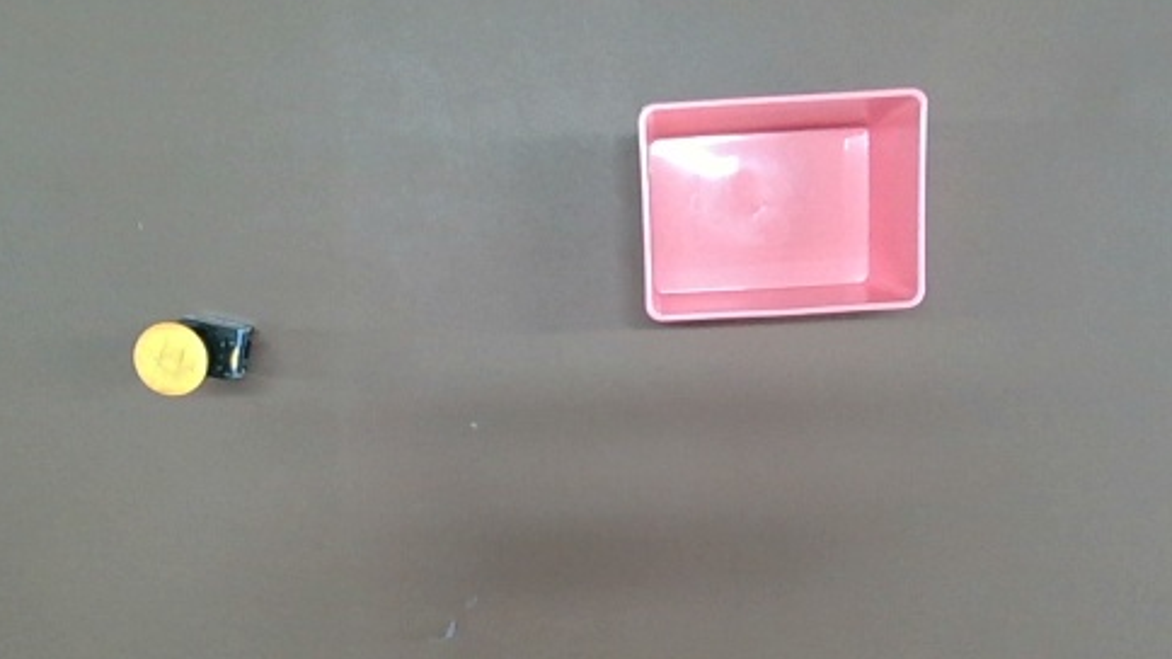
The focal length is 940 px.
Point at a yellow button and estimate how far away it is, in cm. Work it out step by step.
Position in the image: (170, 352)
Edge pixels: (134, 359), (207, 359)
Size in pixels = 207 - 134 = 73 px
Physical size ≈ 3.9 cm
Depth = focal length * physical size / size in pixels = 940 * 3.9 / 73 = 50.2 cm
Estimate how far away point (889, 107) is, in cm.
49.4
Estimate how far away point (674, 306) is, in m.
0.541
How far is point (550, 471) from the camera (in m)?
0.579
